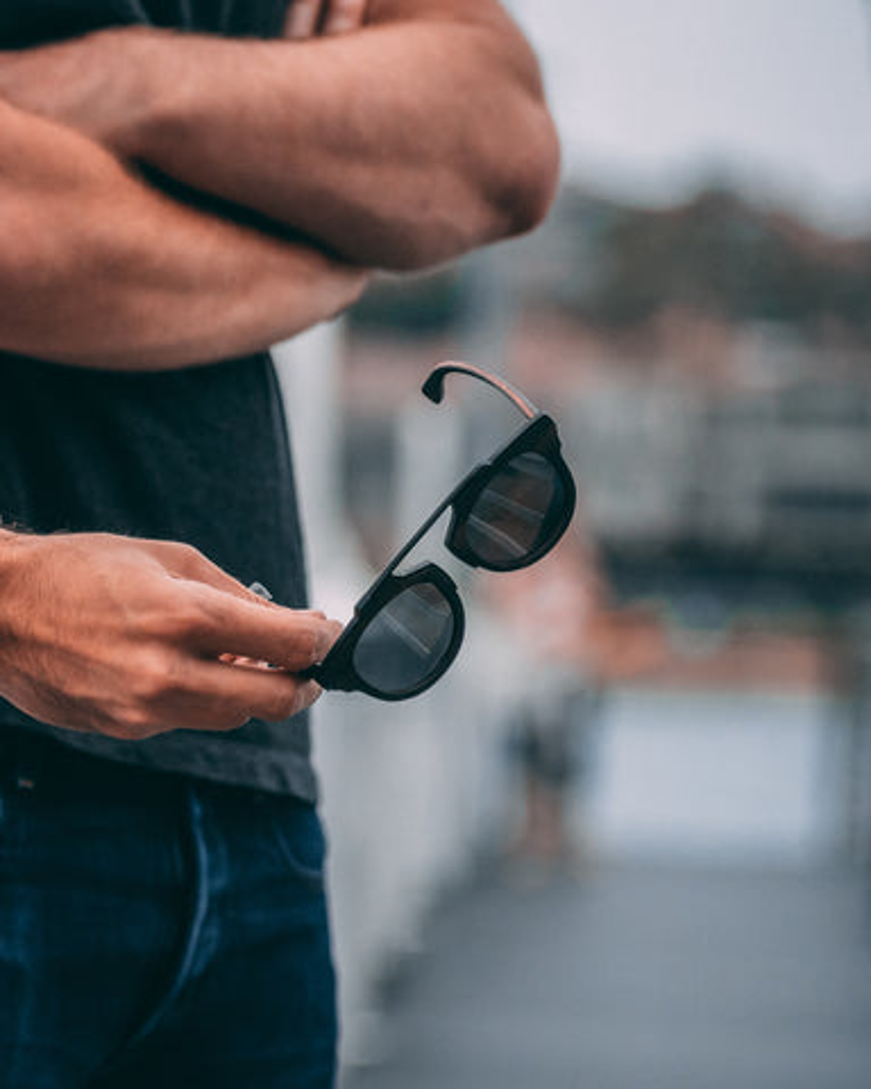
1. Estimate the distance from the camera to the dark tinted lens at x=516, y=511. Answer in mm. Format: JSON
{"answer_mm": 914}
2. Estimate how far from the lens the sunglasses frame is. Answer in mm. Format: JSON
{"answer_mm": 907}
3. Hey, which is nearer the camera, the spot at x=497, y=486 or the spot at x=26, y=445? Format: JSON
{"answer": "spot at x=497, y=486"}
